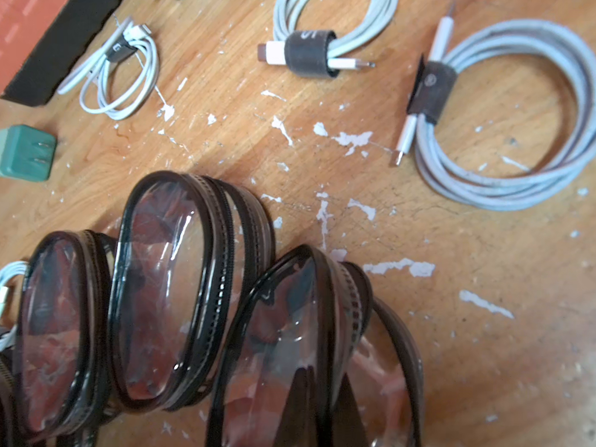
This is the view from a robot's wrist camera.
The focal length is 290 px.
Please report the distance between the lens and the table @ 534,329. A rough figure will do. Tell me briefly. The table @ 534,329 is at a depth of 9 centimeters.
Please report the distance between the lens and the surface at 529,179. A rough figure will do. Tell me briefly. The surface at 529,179 is at a depth of 10 centimeters.
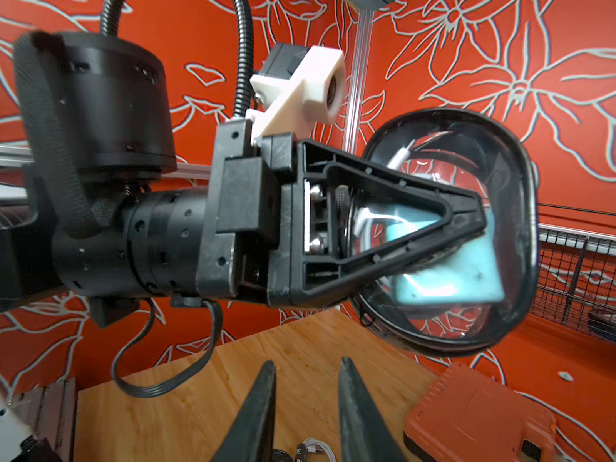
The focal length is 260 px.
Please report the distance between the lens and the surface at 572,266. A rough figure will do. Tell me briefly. The surface at 572,266 is at a depth of 50 centimeters.
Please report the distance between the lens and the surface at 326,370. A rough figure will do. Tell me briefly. The surface at 326,370 is at a depth of 65 centimeters.
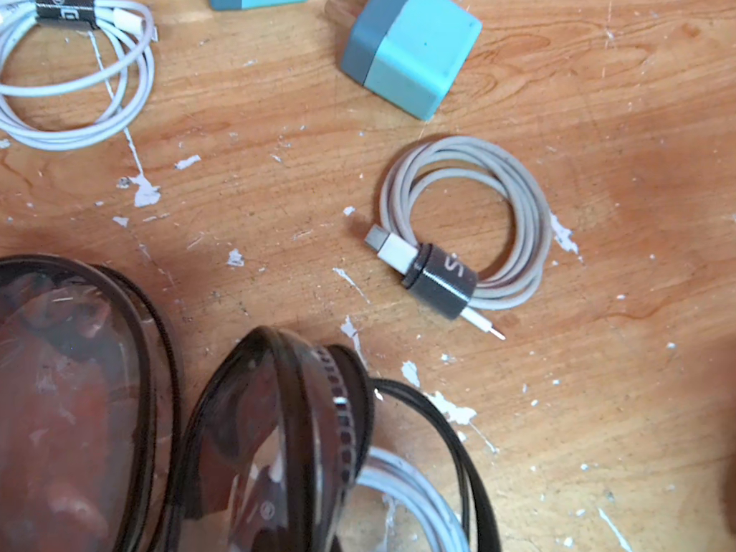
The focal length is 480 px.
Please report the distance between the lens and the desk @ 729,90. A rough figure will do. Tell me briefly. The desk @ 729,90 is at a depth of 26 centimeters.
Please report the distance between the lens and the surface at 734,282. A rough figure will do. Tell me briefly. The surface at 734,282 is at a depth of 23 centimeters.
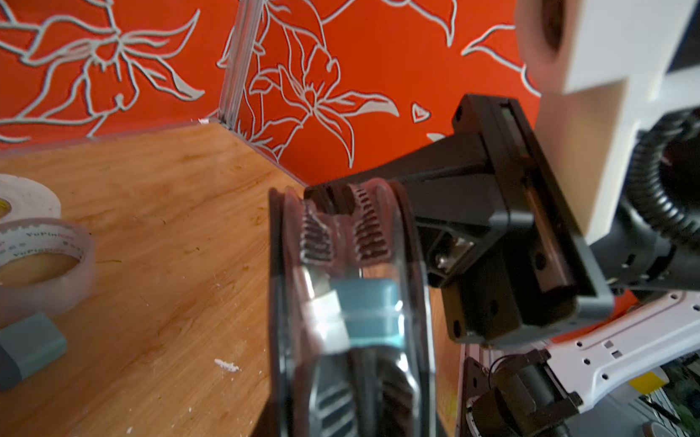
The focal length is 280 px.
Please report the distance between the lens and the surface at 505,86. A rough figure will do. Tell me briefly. The surface at 505,86 is at a depth of 51 centimeters.
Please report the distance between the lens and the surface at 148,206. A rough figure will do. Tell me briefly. The surface at 148,206 is at a depth of 44 centimeters.
